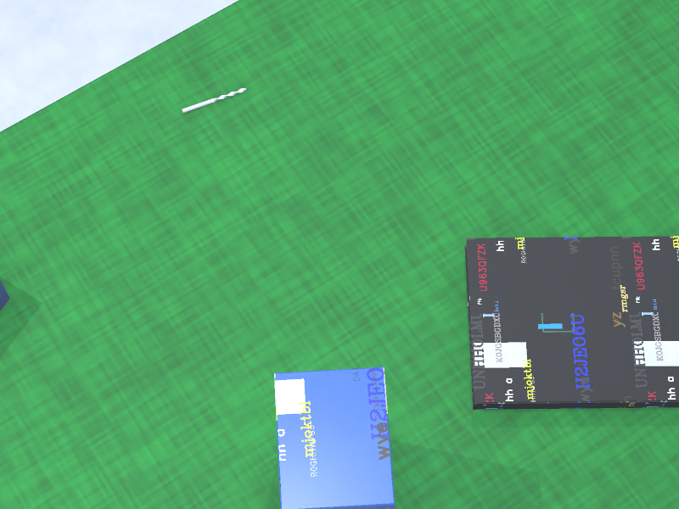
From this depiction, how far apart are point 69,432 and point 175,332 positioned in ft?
0.347

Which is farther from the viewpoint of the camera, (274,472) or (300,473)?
(274,472)

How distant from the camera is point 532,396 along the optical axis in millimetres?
1064

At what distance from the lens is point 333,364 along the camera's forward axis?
3.569ft

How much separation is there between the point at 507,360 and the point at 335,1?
0.337m

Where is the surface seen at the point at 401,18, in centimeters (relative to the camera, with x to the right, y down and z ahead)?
(5.1, -19.2, 120.3)

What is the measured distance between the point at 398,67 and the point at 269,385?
0.931 ft

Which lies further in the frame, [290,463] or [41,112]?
[41,112]

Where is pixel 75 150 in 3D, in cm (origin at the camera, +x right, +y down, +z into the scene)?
(-20.6, -8.1, 115.4)

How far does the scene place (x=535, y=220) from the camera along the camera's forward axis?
1.134 m

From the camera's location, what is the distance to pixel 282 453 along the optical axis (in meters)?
0.900

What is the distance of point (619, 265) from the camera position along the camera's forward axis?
1.105 m

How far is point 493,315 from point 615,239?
0.368 feet

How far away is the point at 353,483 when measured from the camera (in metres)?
0.893

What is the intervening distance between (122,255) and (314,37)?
23.9 centimetres

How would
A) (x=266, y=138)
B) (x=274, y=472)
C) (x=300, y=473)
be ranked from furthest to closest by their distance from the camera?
(x=266, y=138) > (x=274, y=472) > (x=300, y=473)

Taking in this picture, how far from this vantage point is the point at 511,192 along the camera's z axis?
1.143 m

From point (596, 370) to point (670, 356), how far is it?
5.5 cm

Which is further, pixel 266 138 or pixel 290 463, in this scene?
pixel 266 138

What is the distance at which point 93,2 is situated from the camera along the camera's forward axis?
89.06 inches

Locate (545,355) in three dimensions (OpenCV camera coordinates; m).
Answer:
(0.149, 0.073, 1.077)

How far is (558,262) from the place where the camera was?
110.5cm

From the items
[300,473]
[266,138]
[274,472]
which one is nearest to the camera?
[300,473]
